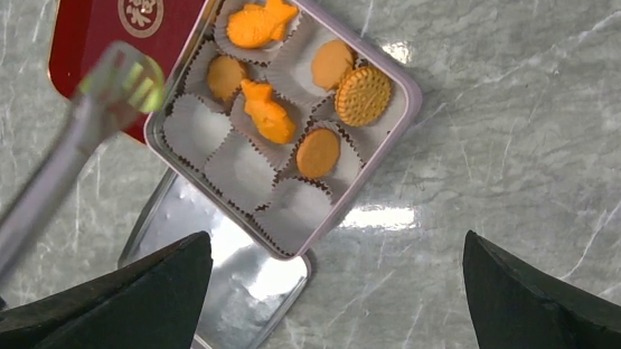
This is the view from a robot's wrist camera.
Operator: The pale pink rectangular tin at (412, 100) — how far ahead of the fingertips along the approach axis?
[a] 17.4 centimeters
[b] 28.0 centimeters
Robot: a
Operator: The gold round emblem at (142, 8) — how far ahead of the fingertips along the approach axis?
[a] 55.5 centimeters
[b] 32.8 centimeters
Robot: b
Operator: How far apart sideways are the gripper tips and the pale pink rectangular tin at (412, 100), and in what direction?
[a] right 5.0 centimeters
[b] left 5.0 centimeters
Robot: a
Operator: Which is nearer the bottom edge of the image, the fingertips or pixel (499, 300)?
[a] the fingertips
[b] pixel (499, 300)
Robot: b
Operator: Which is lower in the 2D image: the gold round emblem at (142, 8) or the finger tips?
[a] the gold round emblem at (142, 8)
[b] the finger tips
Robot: b
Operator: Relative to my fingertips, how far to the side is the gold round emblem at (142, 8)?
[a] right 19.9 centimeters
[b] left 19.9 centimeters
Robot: b
